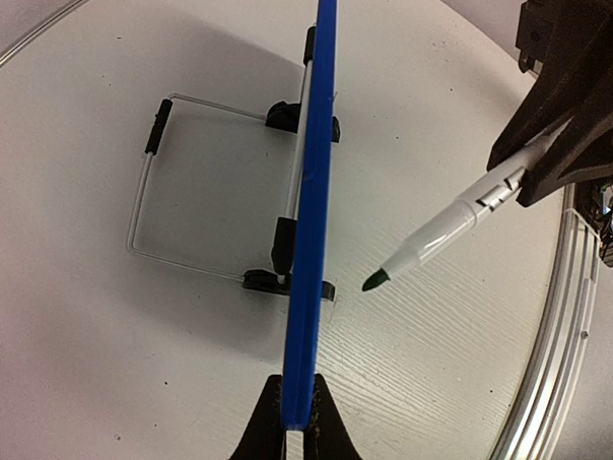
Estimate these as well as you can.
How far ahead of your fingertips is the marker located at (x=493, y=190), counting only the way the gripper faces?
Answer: The approach-axis offset between the TCP and the marker located at (x=493, y=190) is 1.9 centimetres.
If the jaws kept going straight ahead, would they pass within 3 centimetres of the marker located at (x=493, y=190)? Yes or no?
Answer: no
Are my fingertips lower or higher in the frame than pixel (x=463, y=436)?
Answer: The fingertips are higher in the frame.
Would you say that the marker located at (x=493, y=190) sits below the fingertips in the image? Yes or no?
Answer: No.
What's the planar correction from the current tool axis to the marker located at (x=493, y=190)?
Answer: The alignment correction needed for the marker located at (x=493, y=190) in the gripper's frame is 5.4 centimetres right and 5.5 centimetres up.
